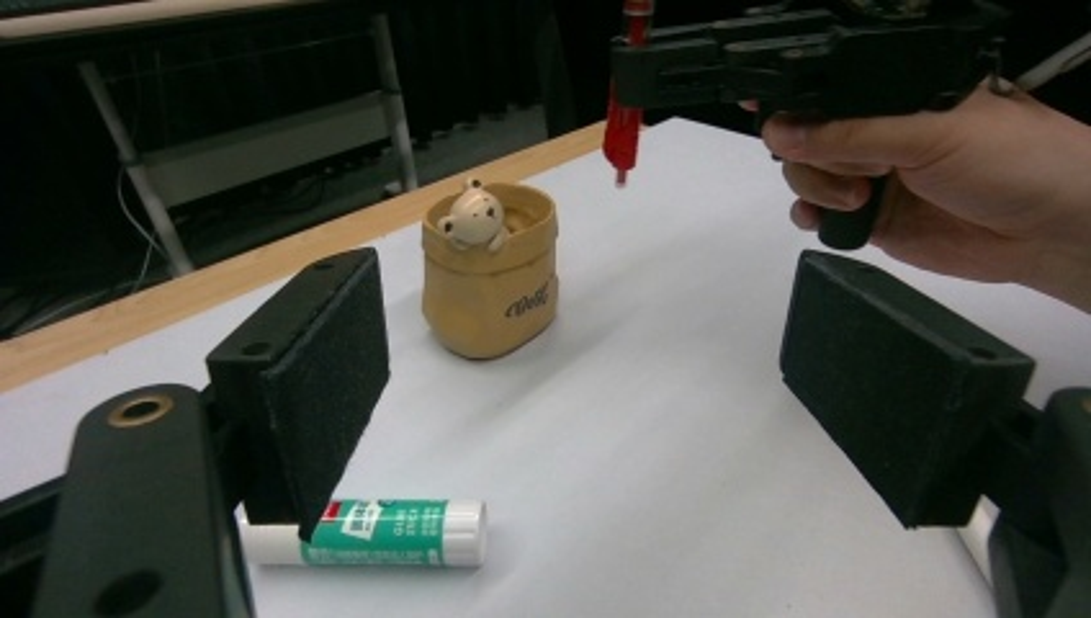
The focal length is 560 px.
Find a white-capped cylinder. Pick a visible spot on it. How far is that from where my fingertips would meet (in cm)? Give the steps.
Where the fingertips would meet: pixel (570, 285), depth ≈ 10.8 cm
White-capped cylinder: pixel (425, 534), depth ≈ 21.7 cm
Ahead = object depth - fingertip depth = 21.7 - 10.8 = 10.9 cm
Right of the fingertips ≈ -5.1 cm
Down from the fingertips ≈ 9.2 cm
Straight-line distance = √(ahead² + right² + down²) = √(10.9² + (-5.1)² + 9.2²) = 15.1 cm
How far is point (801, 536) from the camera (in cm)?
23.3
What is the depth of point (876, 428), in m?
0.086
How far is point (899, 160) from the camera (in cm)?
21.6
